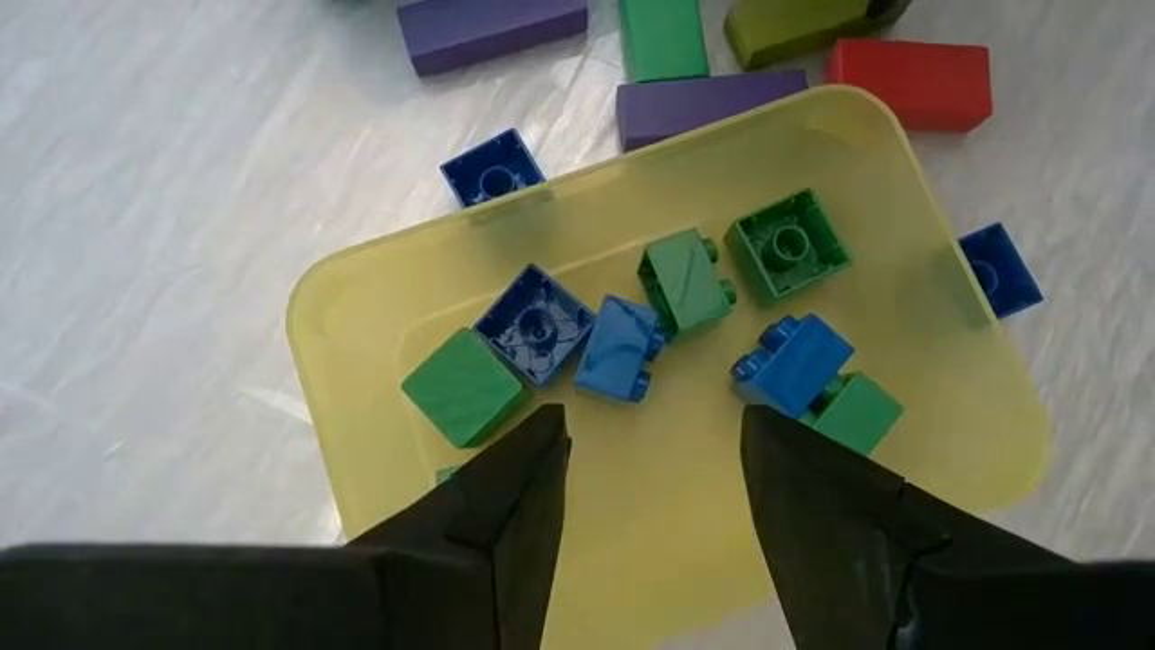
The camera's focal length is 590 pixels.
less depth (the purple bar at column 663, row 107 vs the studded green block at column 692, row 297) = studded green block
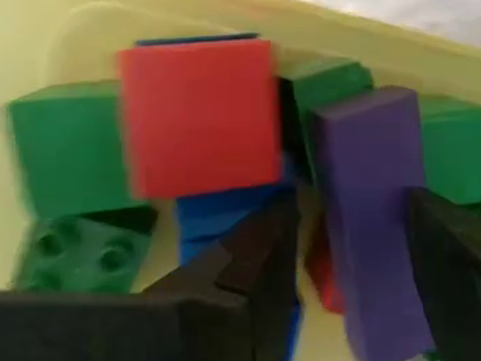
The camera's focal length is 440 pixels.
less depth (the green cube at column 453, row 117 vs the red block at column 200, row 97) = red block
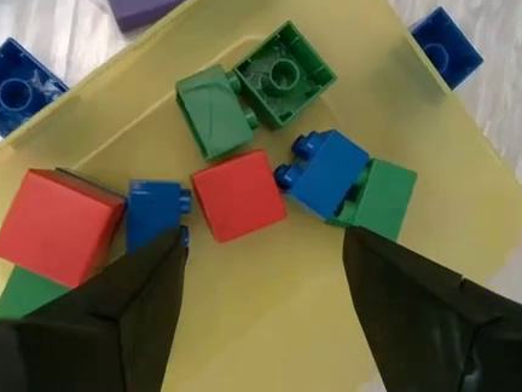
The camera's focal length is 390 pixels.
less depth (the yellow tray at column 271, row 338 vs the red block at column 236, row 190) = red block
